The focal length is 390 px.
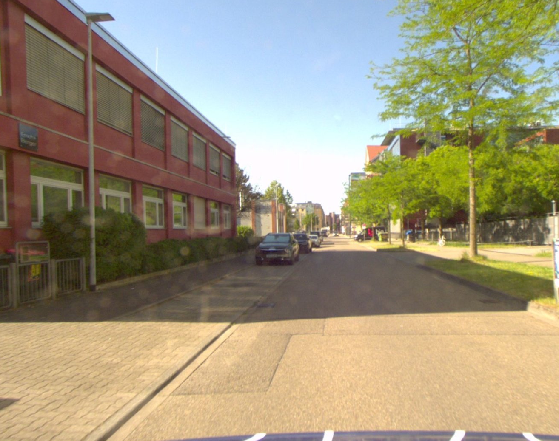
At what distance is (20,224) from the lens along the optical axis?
1084 centimetres

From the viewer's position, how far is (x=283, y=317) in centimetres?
790

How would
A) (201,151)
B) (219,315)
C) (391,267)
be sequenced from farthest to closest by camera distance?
(201,151) > (391,267) > (219,315)

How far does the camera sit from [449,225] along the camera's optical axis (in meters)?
58.1

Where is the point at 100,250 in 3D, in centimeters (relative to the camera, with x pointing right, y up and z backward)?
(-530, -92, -1255)

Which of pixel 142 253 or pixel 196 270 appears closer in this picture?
pixel 142 253

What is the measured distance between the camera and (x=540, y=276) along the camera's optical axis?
11.1m

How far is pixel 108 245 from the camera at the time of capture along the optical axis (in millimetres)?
11319

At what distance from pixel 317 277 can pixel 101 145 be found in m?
8.94

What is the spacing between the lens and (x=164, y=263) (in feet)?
48.7

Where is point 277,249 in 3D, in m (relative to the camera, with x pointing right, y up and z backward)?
(0.03, -1.46, -19.08)

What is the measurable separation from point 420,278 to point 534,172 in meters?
23.8

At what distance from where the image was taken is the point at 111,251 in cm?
1152

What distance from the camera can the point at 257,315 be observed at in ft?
27.0

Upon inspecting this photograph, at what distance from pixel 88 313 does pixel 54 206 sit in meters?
6.76

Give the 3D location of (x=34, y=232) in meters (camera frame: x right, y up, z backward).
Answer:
(-6.53, -0.35, -11.53)

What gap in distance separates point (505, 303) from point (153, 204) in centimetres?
1517

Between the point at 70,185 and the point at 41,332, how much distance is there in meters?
7.89

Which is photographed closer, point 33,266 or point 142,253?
point 33,266

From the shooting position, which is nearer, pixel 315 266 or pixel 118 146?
pixel 118 146

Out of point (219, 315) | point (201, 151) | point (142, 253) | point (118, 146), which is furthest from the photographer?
point (201, 151)

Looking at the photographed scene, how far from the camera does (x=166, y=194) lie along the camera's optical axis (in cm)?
1952

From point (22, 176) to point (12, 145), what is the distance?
2.87 feet
